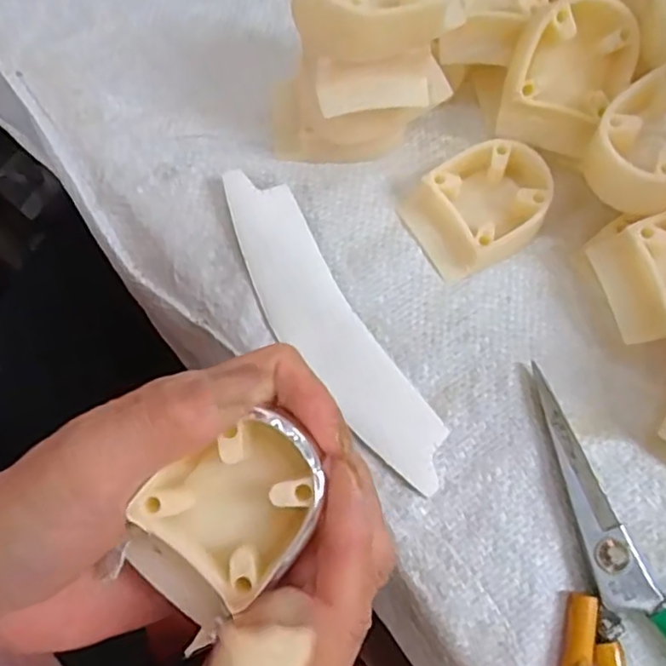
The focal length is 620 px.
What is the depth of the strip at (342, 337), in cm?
26.5
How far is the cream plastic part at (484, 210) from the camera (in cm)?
27.7
